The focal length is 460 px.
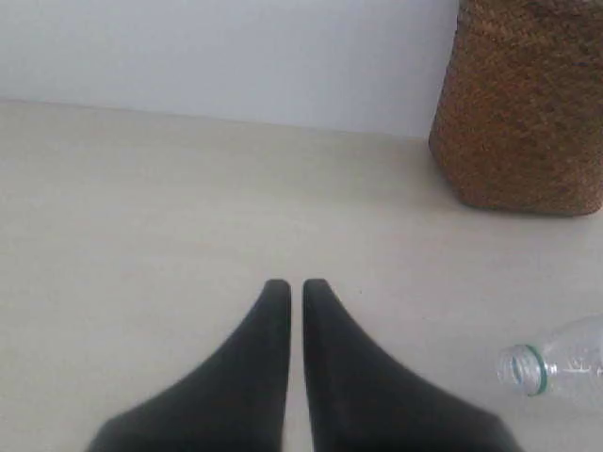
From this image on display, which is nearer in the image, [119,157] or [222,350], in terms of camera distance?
[222,350]

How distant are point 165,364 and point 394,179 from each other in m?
0.36

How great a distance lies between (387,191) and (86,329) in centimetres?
34.7

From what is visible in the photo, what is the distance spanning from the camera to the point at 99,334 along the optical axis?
12.80 inches

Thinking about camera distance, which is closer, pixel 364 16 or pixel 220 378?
pixel 220 378

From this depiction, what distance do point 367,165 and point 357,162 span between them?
1.4 centimetres

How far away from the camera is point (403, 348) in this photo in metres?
0.35

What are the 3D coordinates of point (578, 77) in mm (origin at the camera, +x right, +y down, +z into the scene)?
(239, -109, 401)

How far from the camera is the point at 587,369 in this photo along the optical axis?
352 mm

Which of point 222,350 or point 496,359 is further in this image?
point 496,359

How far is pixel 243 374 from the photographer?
0.07 metres

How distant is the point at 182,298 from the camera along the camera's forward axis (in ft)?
1.19

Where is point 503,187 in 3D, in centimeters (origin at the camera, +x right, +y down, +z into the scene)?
(21.3, -1.8, 48.7)

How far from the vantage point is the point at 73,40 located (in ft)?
2.04

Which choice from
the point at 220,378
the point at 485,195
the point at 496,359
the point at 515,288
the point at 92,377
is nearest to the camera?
the point at 220,378

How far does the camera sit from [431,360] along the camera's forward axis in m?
0.34

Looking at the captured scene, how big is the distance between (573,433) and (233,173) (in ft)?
1.28

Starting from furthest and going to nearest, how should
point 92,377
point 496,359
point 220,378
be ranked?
1. point 496,359
2. point 92,377
3. point 220,378

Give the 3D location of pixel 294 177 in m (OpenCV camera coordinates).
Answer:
(-0.006, -0.032, 0.544)

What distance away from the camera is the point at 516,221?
1.698ft

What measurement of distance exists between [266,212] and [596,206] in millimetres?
364

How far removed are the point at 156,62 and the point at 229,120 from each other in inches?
4.81

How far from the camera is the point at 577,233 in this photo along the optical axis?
51.3 centimetres
